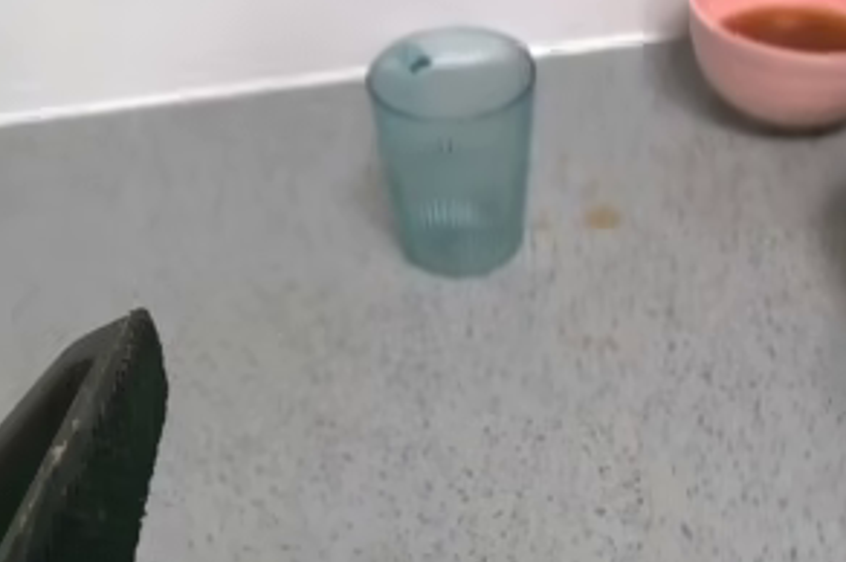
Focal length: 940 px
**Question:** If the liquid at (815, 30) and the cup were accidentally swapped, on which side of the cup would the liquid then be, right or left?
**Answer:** left

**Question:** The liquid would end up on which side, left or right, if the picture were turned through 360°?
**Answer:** right

